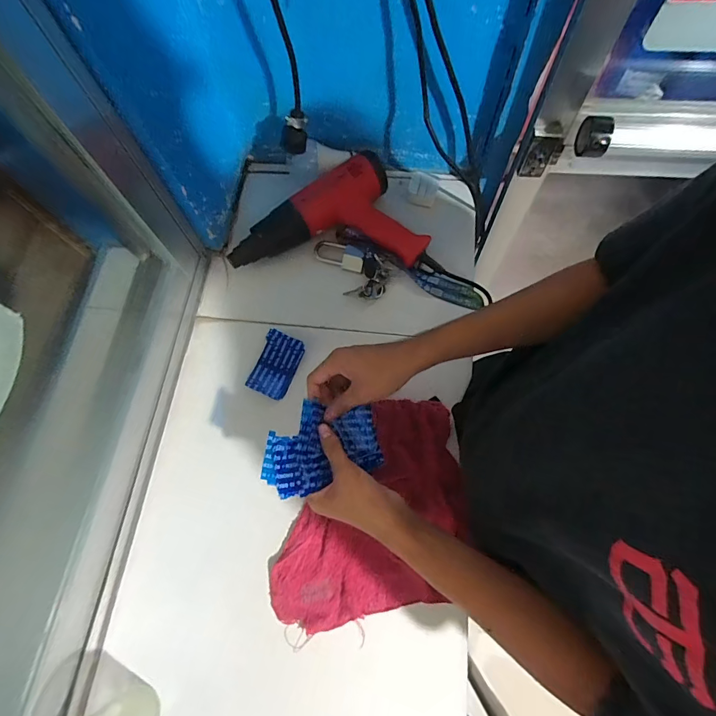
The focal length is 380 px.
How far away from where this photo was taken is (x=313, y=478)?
0.41 meters

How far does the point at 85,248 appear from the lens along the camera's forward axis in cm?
66.4

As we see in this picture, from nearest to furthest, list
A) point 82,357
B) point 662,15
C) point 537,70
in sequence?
point 662,15 → point 537,70 → point 82,357

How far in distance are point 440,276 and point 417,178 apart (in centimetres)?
17.9

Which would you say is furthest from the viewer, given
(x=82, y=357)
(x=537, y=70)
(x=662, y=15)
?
(x=82, y=357)

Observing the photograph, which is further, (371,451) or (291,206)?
(291,206)

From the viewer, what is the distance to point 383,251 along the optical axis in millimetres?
594

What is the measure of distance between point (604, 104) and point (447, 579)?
22.27 inches

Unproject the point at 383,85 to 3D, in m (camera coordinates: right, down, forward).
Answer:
(0.035, -0.380, 0.536)

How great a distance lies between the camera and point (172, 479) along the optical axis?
542 millimetres

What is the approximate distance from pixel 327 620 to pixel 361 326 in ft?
1.24

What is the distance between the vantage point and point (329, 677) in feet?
1.69

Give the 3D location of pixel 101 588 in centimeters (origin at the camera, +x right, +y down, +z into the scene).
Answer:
(-30.8, 27.7, 46.2)

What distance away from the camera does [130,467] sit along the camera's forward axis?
20.31 inches

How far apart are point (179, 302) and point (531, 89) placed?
0.56 m

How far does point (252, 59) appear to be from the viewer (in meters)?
0.53

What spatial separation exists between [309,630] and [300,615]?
19 millimetres

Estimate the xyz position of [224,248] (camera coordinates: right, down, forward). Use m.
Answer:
(-0.217, -0.178, 0.624)

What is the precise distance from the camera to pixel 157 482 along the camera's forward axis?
532 millimetres

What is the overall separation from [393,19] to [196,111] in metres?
0.28

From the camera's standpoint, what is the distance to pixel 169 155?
47.2 centimetres

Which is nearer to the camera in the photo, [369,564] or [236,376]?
[369,564]

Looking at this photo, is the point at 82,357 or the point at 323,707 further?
the point at 82,357
